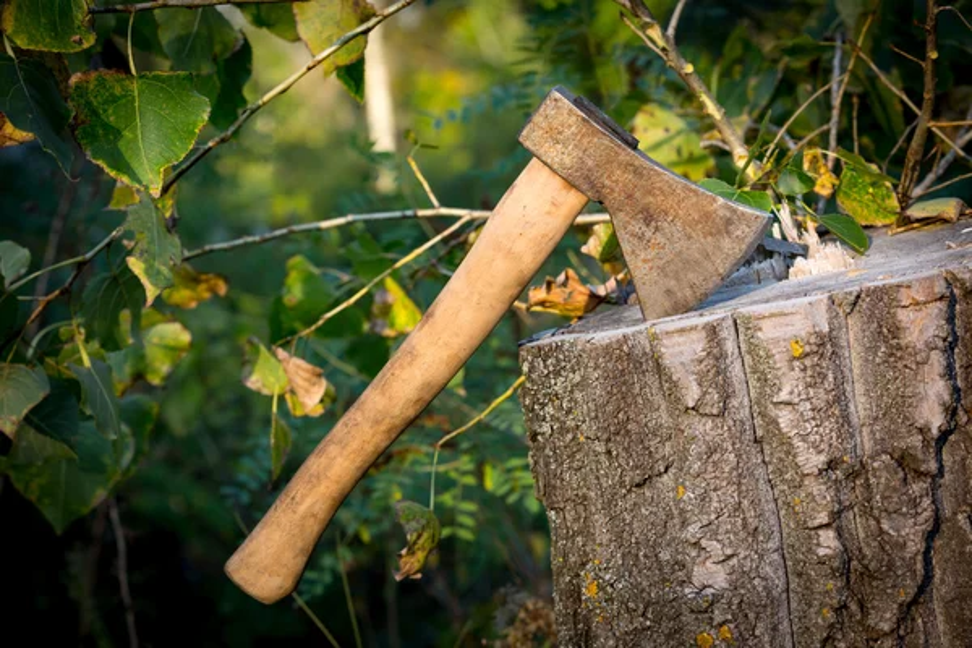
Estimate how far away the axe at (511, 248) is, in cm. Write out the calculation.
Edges: (601, 110), (266, 603)
True size ≈ 34.5 cm
Size in pixels = √((601 − 266)² + (603 − 110)²) = 596 px
Focal length ≈ 2980 px
Depth = focal length × true size ÷ size in pixels = 2980 × 34.5 ÷ 596 = 172.5 cm
